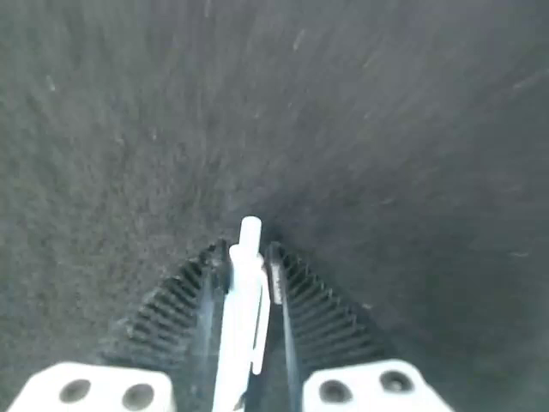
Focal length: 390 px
- What's farther from the viewpoint: the point at (x=515, y=101) or the point at (x=27, y=327)?
- the point at (x=27, y=327)
- How far back from the lens is the white pen near (x=244, y=283)?
- 126 millimeters
- Given 70 millimeters, is the point at (x=165, y=176) nearer the camera than that? Write 1 for yes and 0 for no.
- 0
